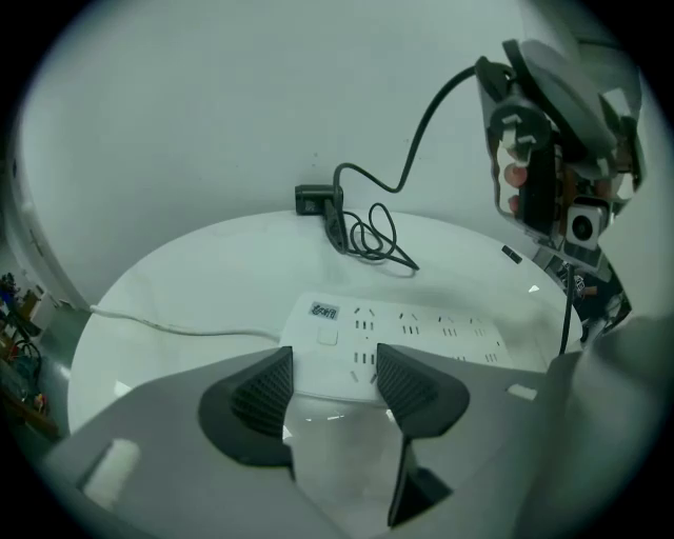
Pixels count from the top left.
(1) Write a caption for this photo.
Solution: A gripper hovers near a white power strip on a round table.
(2) What's the range from the camera to the point seen at (314, 198)? No need to be exact. Use a full sentence.
Solution: Seen from the camera, the point seen at (314, 198) lies at a depth of 0.35 metres.
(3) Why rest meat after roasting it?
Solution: Resting lets the meat hold on to more of its juices when it is cut.
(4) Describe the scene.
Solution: A gripper with dark ridged fingertips reaches over a round white table holding a white power strip. Behind the strip is a black device with a coiled cable, set against a pale wall. Another piece of robotic equipment with a small camera hangs at the upper right.
(5) Are the camera and the spot at pixel (370, 195) more than 0.6 metres apart? Yes or no?
Solution: No
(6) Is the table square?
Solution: No, the table has a rounded edge.
